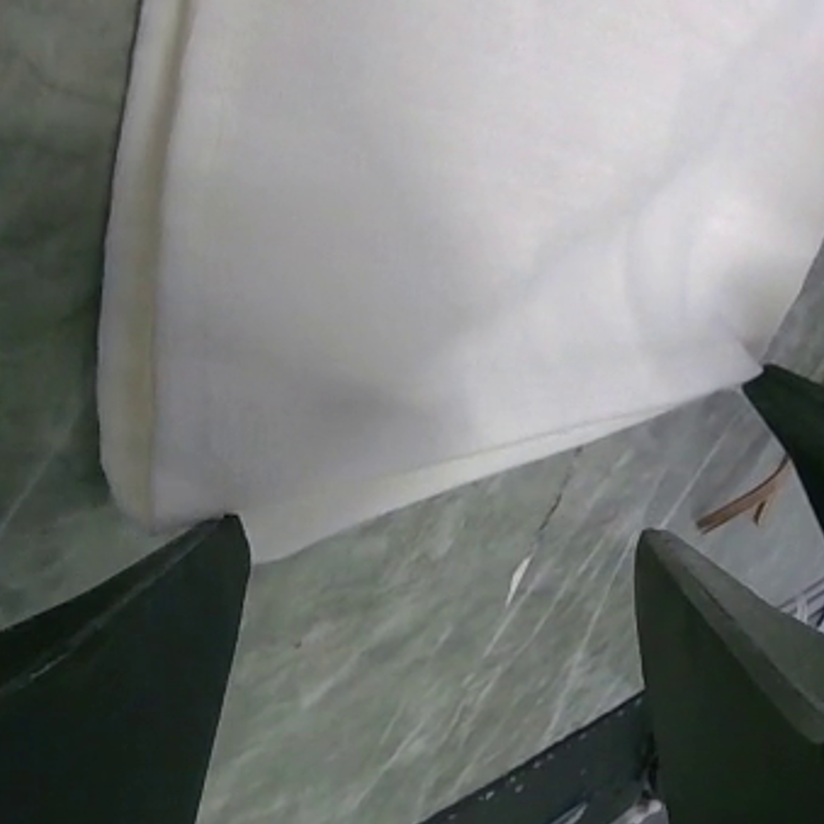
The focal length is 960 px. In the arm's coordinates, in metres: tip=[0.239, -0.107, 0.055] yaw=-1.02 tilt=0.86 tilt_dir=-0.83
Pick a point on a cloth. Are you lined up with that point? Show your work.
Cloth: at (501, 117)
Going straight down, the gripper lands at: (268, 421)
Gap right in the picture ~ 0.059 m
Gap up in the picture ~ 0.037 m
Picture right, in the arm's axes = (cos(yaw), sin(yaw)) = (cos(-1.02), sin(-1.02)) = (0.523, -0.852)
Picture up, in the arm's axes = (-sin(yaw), cos(yaw)) = (0.852, 0.523)
Move = gap right * picture right + gap up * picture up = 0.059 * (0.523, -0.852) + 0.037 * (0.852, 0.523) = (0.062, -0.031) m
Target = tip + move = (0.239, -0.107) + (0.062, -0.031) = (0.301, -0.138) m
Distance to move = sqrt(0.062**2 + (-0.031)**2) = 0.069 m
Lined up (within 0.02 m)? 0.069 >= 0.02, so no
